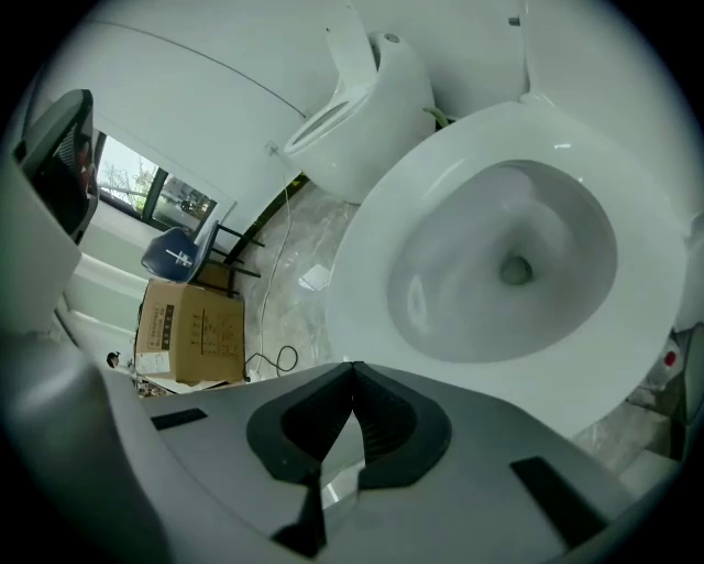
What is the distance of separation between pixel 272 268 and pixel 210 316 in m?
0.507

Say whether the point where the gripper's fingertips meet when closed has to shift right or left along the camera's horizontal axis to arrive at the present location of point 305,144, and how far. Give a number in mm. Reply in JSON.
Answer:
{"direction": "left", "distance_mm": 152}

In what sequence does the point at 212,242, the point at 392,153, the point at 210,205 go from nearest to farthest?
the point at 392,153 < the point at 212,242 < the point at 210,205

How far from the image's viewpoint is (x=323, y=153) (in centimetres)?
49.3

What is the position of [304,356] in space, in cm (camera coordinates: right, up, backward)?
(-21.5, -33.6, -70.3)

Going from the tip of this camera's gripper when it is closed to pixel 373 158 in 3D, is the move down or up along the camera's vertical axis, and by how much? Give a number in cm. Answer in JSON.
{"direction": "up", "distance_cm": 50.9}

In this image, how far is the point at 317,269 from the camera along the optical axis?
2.712ft

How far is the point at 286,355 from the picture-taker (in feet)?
2.492

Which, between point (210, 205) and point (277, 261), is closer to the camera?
point (277, 261)

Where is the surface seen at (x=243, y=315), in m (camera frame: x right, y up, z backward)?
(-0.781, -0.242, -1.072)

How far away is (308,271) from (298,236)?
30.9 centimetres

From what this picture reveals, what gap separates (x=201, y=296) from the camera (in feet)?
2.737

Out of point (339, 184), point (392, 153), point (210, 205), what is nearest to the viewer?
point (392, 153)

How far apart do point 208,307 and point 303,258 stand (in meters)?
0.691

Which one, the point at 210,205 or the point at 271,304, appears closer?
the point at 271,304

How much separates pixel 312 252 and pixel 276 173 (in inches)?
31.84

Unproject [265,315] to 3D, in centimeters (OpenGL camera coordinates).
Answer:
(-52.6, -20.5, -94.4)

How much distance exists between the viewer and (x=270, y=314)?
92.6cm

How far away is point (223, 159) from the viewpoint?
85.0 cm

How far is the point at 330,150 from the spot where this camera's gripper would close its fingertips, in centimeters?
63.3

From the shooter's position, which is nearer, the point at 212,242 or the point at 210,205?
the point at 212,242

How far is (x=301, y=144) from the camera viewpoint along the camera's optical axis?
47.3 cm

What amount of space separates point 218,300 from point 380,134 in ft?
4.141

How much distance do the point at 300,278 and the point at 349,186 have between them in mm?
516

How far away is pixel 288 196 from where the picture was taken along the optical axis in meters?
1.273

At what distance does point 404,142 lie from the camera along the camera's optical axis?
49.5cm

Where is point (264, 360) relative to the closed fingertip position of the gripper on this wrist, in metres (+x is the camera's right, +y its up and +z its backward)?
(-0.485, -0.392, -0.724)
